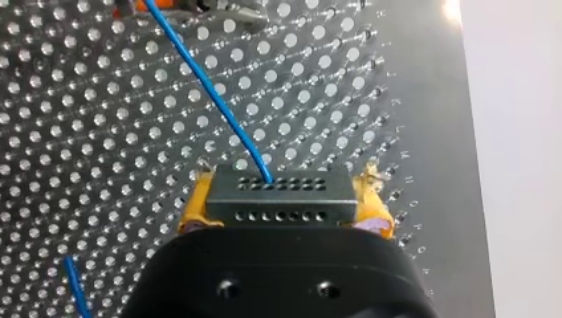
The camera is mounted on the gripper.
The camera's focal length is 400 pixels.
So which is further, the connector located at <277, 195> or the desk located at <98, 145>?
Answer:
The desk is the more distant one.
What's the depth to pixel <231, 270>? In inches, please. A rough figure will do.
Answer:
I'd say 3 inches.
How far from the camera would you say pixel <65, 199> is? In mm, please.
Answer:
About 341 millimetres from the camera.
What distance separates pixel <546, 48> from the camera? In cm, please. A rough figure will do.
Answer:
Looks like 27 centimetres.
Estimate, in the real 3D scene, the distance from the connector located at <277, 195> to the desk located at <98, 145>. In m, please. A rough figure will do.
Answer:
approx 0.25 metres
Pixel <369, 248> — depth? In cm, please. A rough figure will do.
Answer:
8 centimetres, roughly.
